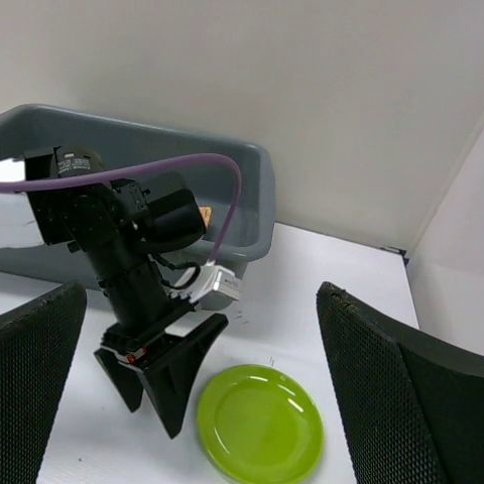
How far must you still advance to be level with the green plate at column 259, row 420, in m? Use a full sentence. The axial distance from the jaws to the green plate is 0.057 m.
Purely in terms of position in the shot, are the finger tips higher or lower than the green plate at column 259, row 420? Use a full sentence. The finger tips are higher in the shot.
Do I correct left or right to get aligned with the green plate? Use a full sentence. The green plate lies to the gripper's right.
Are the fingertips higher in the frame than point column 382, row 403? Yes.
